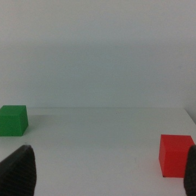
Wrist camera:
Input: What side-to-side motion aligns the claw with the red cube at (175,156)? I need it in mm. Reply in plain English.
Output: The left/right gap between the gripper fingers and the red cube at (175,156) measures 114 millimetres right.
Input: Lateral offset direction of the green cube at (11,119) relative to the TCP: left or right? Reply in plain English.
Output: Measured against the claw, the green cube at (11,119) lies left.
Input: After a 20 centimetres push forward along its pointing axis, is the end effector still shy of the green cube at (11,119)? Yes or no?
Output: Yes.
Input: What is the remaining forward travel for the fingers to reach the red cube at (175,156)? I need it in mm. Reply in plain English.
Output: The gripper's remaining advance to be level with the red cube at (175,156) is 230 millimetres.
